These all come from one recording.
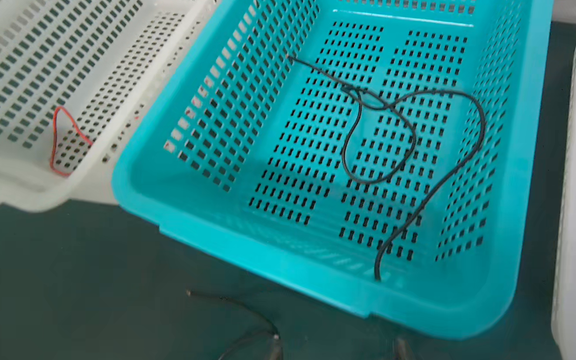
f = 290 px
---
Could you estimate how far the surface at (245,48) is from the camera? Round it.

30 cm

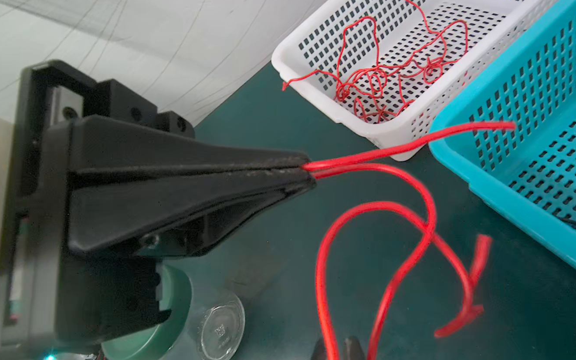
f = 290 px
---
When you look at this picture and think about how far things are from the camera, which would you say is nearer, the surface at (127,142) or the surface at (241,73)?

the surface at (127,142)

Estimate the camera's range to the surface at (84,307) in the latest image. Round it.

11 cm

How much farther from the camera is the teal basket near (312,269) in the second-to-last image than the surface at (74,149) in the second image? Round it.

4 cm

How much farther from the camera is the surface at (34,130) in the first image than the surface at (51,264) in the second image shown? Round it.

31 cm

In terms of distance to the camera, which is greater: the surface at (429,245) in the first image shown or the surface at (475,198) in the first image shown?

the surface at (429,245) in the first image shown

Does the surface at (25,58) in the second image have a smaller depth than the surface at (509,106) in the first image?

nope

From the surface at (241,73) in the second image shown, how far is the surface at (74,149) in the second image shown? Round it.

62 cm

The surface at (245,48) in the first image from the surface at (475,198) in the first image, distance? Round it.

24 cm

